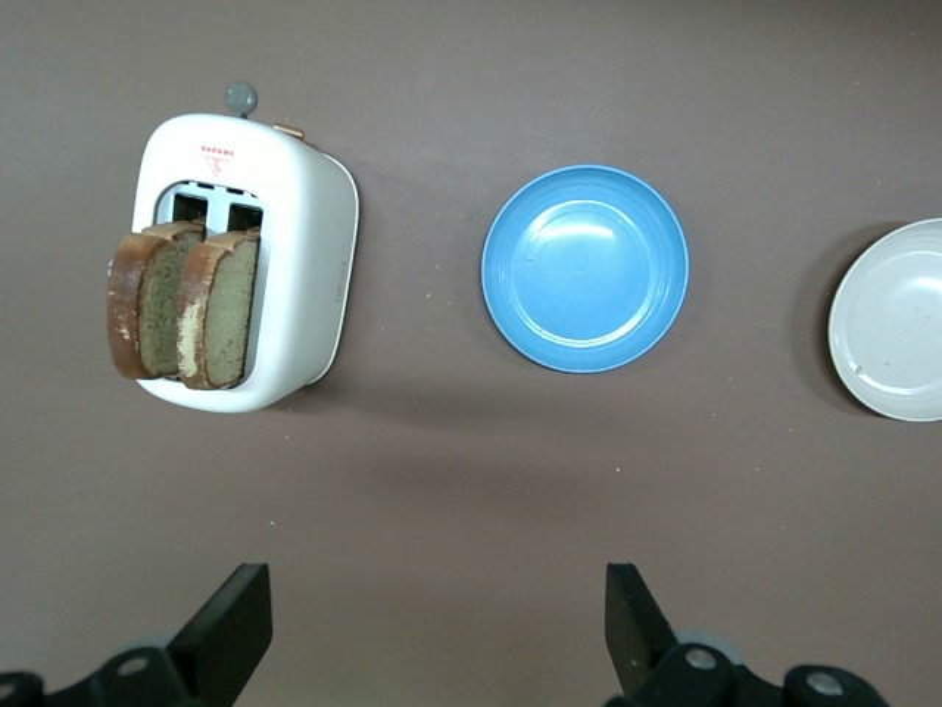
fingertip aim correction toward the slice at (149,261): 0.20m left, 0.11m up
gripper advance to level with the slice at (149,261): 0.20m
